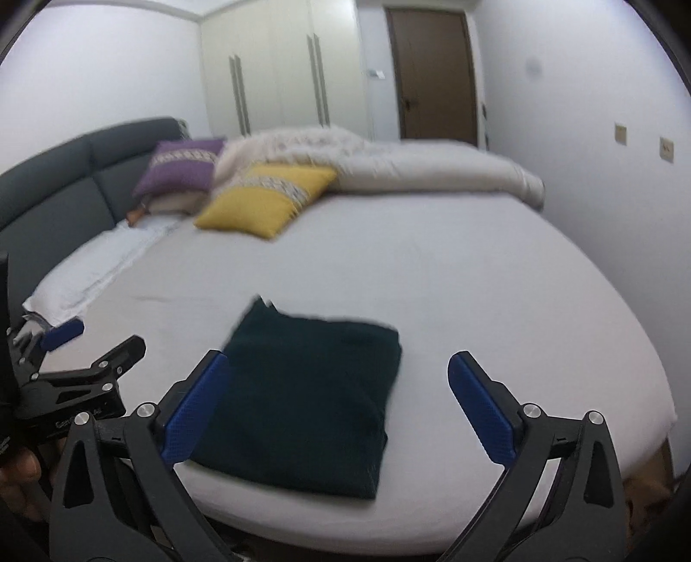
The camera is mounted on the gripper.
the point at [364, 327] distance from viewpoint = 43 centimeters
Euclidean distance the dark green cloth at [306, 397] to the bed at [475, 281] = 44 centimeters
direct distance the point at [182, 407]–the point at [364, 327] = 37 centimeters
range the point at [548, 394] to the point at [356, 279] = 47 centimeters
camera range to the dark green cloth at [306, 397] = 33 centimeters
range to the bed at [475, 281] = 56 centimeters
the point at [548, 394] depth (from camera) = 31 centimeters
